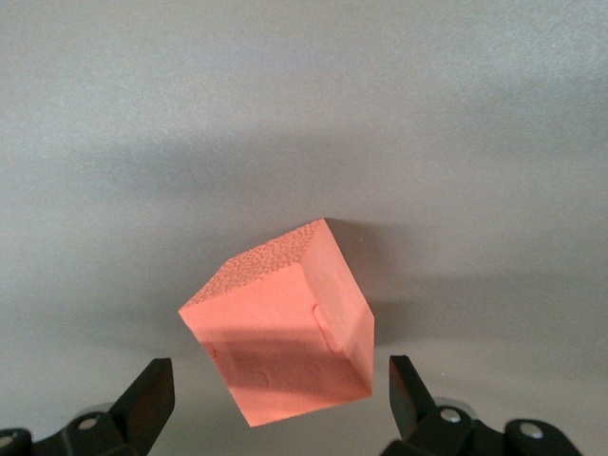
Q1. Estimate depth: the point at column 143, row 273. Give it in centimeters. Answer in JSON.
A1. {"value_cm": 21.8}

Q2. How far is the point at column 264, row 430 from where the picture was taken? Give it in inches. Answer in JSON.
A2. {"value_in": 9.5}

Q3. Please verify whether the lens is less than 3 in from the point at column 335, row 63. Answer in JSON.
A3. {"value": false}

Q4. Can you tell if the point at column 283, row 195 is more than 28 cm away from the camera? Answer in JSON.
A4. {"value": false}

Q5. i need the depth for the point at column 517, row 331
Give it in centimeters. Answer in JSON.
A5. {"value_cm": 19.1}

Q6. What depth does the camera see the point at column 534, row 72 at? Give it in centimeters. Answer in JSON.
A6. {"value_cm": 15.4}

